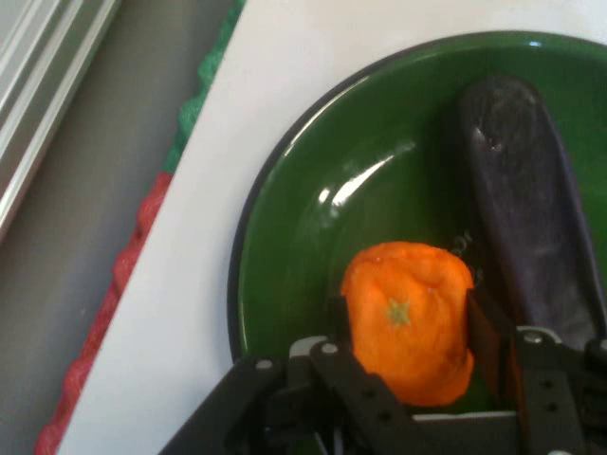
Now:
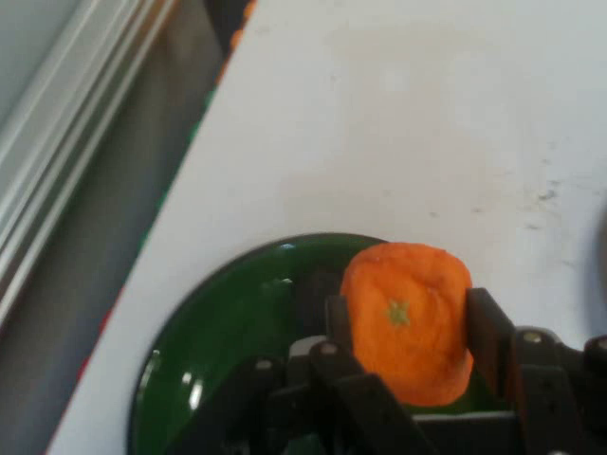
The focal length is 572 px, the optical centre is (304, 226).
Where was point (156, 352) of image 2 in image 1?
[260, 191]
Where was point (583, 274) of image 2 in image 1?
out of view
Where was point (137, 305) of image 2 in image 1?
[216, 142]
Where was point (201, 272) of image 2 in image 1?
[303, 99]
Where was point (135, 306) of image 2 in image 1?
[212, 144]
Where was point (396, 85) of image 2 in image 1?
out of view
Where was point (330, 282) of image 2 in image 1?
[519, 91]
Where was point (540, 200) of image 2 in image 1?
out of view
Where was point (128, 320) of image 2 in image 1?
[204, 162]
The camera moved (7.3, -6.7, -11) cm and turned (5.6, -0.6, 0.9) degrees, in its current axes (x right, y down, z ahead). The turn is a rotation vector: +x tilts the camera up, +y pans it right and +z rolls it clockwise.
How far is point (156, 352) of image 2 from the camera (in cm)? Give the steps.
In image 1: (260, 191)
Lens distortion: small
Without the rotation = (260, 191) rotated by (-5.6, 0.6, -0.9) degrees = (266, 248)
Disparity in x = 266 - 156 = 110 px
Pixels from centre = 266 - 304 = -38 px
Depth = (focal length · move right - pixels from centre · move ahead) / disparity = (572 · 7.3 - (-38) · (-11)) / 110 = (4175.6 - 418) / 110 = 3757.6 / 110 = 34.2 cm
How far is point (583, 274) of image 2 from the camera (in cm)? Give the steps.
In image 1: out of view, so can't triangulate
Estimated depth ≈ 36.8 cm
